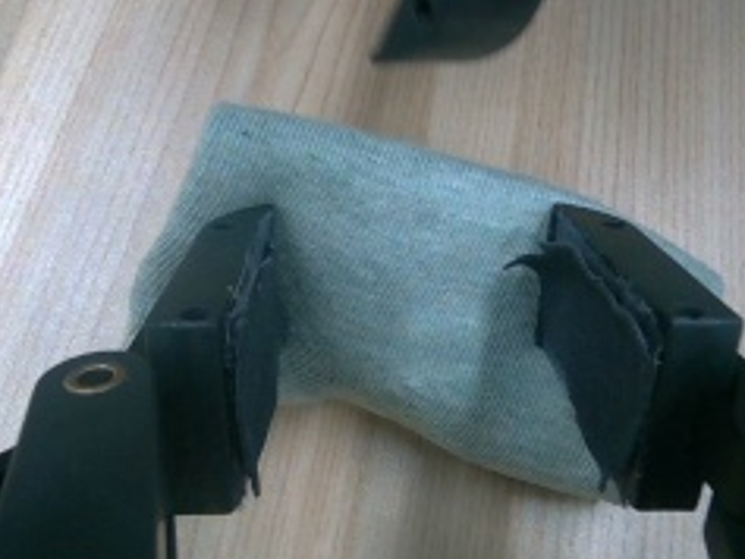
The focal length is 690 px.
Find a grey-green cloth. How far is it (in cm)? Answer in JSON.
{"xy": [407, 221], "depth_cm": 10.7}
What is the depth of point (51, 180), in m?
0.14
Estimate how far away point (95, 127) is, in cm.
14.3
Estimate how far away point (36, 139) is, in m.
0.14
